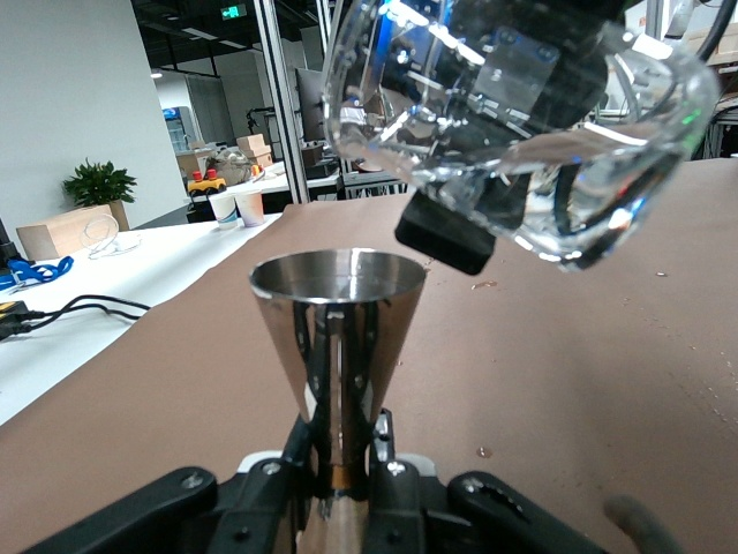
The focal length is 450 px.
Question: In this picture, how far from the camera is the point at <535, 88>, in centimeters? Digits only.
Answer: 13.8

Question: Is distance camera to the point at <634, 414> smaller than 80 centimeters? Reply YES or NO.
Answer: YES

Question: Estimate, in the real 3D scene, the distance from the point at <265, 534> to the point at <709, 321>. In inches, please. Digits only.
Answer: 18.5

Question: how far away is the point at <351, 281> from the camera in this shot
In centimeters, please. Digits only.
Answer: 13.4

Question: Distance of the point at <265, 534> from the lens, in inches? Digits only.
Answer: 3.4

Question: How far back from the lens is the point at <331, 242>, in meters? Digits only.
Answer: 0.861

